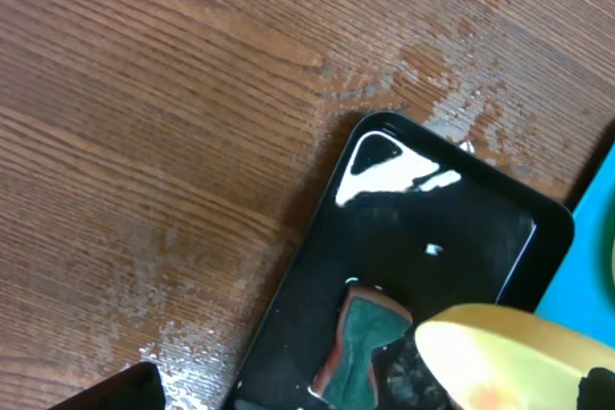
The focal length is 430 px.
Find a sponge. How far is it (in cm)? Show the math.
Pixel: (374, 320)
Opposite edges: (336, 408), (384, 295)
Apparent size = √((384 − 336)² + (408 − 295)²) = 123 px
True size ≈ 9.7 cm
Depth = focal length × true size ÷ apparent size = 430 × 9.7 ÷ 123 = 33.9 cm
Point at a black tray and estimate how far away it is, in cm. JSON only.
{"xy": [433, 232], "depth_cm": 34.3}
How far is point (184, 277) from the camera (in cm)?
31.7
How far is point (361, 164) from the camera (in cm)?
32.2
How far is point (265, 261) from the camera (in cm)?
32.6
